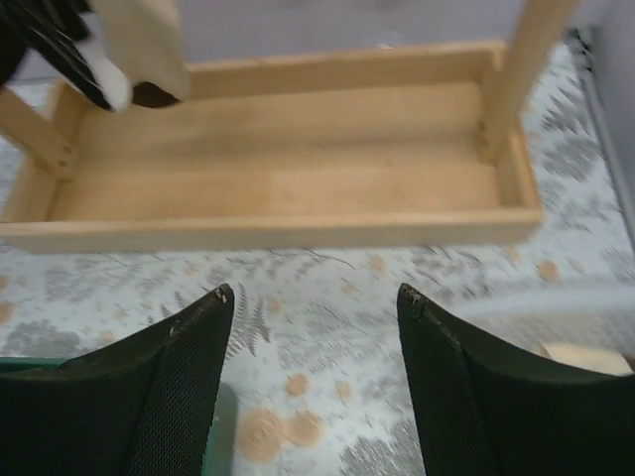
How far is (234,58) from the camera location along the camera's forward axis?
1.901ft

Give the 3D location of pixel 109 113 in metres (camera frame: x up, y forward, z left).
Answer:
(0.179, 0.538, 0.290)

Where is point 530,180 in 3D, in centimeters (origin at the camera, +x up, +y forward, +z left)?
(5.9, 37.3, -20.5)

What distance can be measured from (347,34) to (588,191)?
14.53 inches

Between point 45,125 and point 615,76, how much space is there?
69.3 centimetres

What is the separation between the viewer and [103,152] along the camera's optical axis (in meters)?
0.511

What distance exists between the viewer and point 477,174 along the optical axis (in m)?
0.434

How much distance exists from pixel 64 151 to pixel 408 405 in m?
0.497

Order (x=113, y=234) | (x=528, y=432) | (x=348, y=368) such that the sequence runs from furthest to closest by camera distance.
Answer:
(x=113, y=234)
(x=348, y=368)
(x=528, y=432)

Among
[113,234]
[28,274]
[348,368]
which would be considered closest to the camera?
[348,368]

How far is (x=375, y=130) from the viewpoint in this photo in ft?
1.555

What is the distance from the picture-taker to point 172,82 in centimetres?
41.0

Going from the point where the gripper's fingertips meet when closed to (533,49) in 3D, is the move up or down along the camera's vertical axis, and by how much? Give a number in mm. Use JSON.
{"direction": "up", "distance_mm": 172}

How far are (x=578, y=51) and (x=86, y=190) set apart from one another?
0.670m

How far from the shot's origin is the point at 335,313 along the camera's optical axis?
39.6 cm

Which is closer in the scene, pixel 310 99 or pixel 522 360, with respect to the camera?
pixel 522 360

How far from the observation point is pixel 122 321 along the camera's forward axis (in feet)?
1.373

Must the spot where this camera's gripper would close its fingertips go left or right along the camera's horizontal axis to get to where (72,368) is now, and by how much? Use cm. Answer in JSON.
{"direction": "left", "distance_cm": 4.3}

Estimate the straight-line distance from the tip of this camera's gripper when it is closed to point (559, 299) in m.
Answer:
0.217

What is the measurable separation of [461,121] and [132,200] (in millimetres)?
410

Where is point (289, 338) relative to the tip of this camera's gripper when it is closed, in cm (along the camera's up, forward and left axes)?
(-7.8, 24.2, 2.7)

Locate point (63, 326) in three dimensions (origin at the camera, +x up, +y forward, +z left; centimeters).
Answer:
(-9.3, 42.4, 28.0)

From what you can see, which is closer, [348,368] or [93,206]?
[348,368]

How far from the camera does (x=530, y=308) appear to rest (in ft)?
0.907

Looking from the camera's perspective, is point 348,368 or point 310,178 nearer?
point 348,368

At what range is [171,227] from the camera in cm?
39.7

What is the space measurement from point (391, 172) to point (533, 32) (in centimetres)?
18.9
